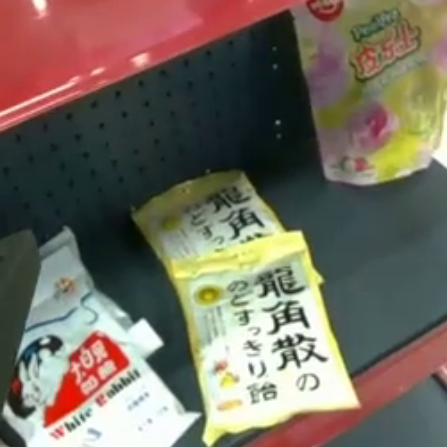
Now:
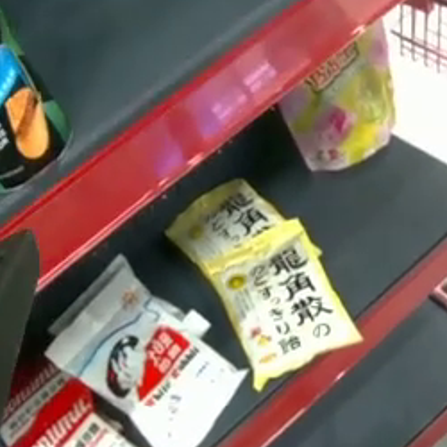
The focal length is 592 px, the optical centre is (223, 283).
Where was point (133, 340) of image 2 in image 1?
[55, 343]
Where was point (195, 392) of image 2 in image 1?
[122, 431]
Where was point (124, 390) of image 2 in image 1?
[27, 408]
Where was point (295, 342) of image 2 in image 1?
[270, 391]
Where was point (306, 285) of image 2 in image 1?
[298, 318]
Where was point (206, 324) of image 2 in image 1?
[157, 342]
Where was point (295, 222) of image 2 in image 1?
[298, 236]
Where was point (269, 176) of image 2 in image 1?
[275, 174]
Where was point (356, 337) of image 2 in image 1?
[351, 400]
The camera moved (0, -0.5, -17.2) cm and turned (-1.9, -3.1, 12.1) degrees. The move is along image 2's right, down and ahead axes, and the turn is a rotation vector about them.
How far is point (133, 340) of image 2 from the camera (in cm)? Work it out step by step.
Same point in image 1: (55, 343)
Lens distortion: small
Corrected for the turn = (55, 343) rotated by (1.9, 3.1, -12.1) degrees = (103, 353)
Parallax in x = 103 - 133 = -30 px
Pixels from centre = 103 - 223 = -120 px
Depth = (focal length * move right - pixels from centre * move ahead) / parallax = (592 * 0 - (-120) * (-17.2)) / (-30) = (0 - 2064) / (-30) = -2064 / (-30) = 68.8 cm
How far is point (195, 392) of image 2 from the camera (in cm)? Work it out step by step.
Same point in image 1: (122, 431)
Lens distortion: small
Corrected for the turn = (122, 431) rotated by (1.9, 3.1, -12.1) degrees = (186, 424)
Parallax in y = 424 - 392 = 32 px
Pixels from centre = 424 - 283 = 141 px
Depth = (focal length * move down - pixels from centre * move ahead) / parallax = (592 * (-0.5) - 141 * (-17.2)) / 32 = (-296 - (-2425.2)) / 32 = 2129.2 / 32 = 66.5 cm
